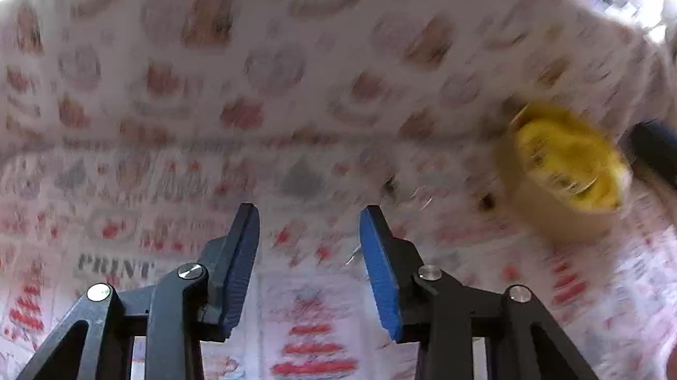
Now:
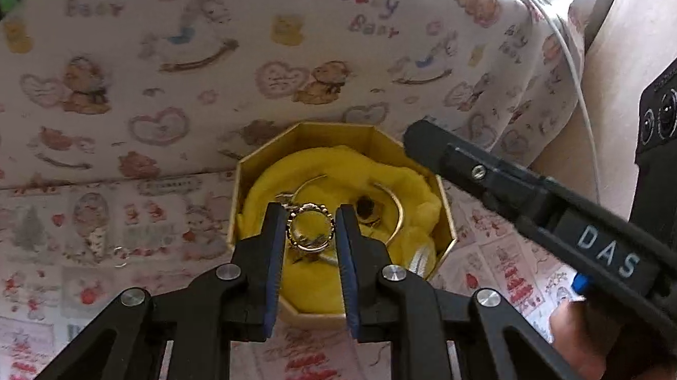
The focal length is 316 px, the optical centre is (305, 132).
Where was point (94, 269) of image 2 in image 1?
[396, 211]
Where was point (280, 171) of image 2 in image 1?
[527, 133]
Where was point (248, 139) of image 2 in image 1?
[502, 110]
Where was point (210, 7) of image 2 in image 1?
[526, 8]
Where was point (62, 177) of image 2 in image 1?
[337, 131]
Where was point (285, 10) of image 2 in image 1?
[555, 20]
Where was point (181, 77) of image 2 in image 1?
[492, 52]
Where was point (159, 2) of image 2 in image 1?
out of view
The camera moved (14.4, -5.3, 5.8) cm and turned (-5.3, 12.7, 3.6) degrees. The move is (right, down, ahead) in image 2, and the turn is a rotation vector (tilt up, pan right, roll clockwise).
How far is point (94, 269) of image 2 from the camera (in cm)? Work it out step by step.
Match in image 1: (396, 211)
Lens distortion: too large to triangulate
Depth by eye ≈ 14.5 cm
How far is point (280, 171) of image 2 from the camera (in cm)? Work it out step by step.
Match in image 1: (527, 133)
Lens distortion: too large to triangulate
Depth by eye ≈ 18.4 cm
